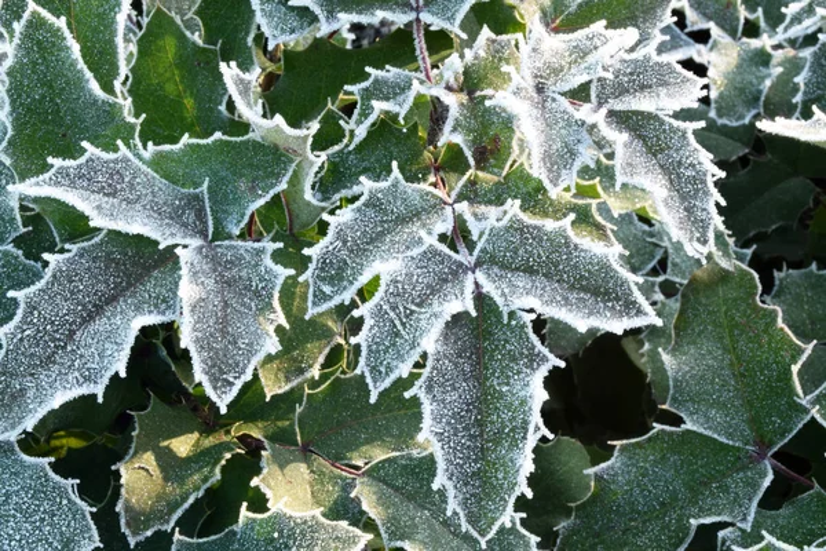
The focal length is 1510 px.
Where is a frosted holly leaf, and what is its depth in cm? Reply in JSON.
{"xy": [485, 412], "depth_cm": 36.6}
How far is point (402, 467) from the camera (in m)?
0.421
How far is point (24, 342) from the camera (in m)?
0.368
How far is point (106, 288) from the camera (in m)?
0.378
